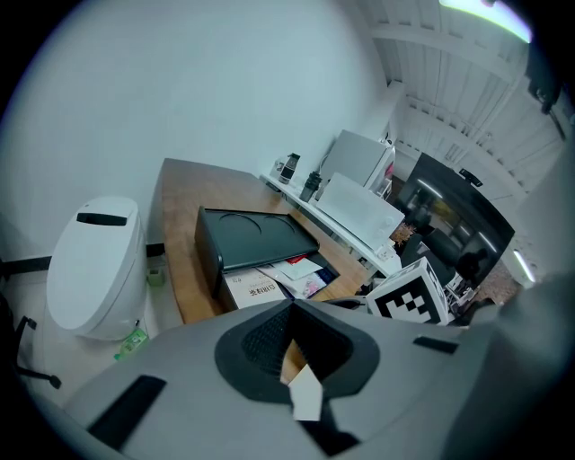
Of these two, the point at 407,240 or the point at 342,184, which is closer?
the point at 342,184

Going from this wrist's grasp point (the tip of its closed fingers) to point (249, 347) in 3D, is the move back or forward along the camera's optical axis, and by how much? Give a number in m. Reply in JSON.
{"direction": "back", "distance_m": 0.056}

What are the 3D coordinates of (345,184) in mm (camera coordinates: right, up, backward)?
(308, 263, -703)

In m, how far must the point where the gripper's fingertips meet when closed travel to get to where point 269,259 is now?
0.12

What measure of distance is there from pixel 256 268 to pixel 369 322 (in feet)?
0.58

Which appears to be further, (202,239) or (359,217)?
(359,217)

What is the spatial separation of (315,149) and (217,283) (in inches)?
55.76

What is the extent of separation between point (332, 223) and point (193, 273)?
70.0cm

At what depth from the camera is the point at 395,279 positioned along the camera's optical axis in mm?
114

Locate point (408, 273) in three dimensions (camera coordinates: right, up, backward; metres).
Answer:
(0.114, -0.040, -0.104)

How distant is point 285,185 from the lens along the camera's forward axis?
1021mm

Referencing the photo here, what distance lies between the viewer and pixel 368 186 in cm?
107.2

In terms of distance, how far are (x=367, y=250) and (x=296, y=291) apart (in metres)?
0.59

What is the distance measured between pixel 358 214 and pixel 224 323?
0.76 m

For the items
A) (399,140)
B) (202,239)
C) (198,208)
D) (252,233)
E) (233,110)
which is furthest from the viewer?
(399,140)

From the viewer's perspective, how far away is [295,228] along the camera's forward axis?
35.1cm

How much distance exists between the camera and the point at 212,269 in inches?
6.83

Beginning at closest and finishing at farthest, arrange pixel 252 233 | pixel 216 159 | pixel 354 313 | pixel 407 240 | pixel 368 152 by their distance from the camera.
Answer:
1. pixel 354 313
2. pixel 252 233
3. pixel 216 159
4. pixel 407 240
5. pixel 368 152

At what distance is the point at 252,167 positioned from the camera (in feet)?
3.11

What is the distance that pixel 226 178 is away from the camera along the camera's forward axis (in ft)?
2.16

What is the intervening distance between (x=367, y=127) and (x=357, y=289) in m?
2.10

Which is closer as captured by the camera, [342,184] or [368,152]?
[342,184]

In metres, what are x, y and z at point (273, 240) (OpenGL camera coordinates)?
(-0.032, -0.016, -0.266)

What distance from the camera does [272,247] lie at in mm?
245

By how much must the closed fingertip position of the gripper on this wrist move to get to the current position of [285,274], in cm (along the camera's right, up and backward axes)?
(-1.6, -2.0, -12.1)

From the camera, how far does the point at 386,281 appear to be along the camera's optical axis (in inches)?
5.13

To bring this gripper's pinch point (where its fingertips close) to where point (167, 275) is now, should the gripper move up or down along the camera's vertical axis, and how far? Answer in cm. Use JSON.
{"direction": "down", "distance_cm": 25.1}
